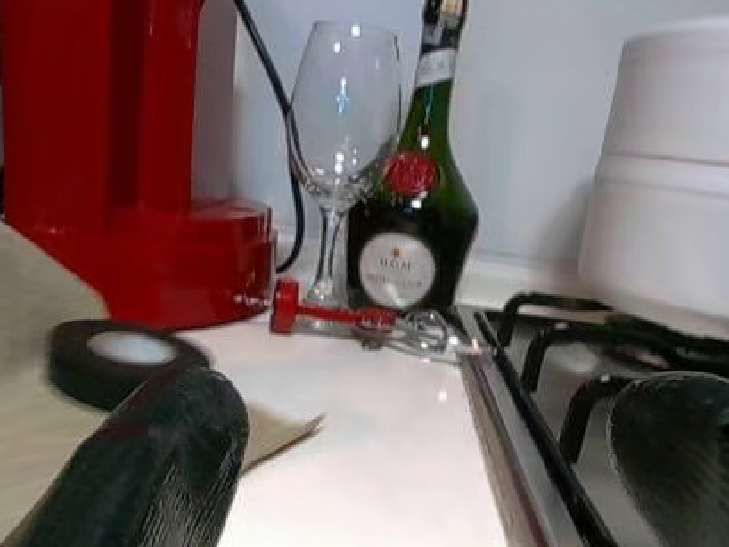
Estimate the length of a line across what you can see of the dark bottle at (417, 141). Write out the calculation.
Real span: about 21.4 cm
Edge pixels: (407, 309), (426, 0)
Span in pixels = sqrt((426 - 407)^2 + (309 - 0)^2) = 310 px
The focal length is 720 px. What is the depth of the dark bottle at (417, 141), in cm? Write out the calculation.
Depth = focal length * real span / span in pixels = 720 * 21.4 / 310 = 49.7 cm
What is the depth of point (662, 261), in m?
0.418
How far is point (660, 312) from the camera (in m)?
0.426
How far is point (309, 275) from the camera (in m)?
0.553
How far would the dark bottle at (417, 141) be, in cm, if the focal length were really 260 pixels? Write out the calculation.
Depth = focal length * real span / span in pixels = 260 * 21.4 / 310 = 17.9 cm
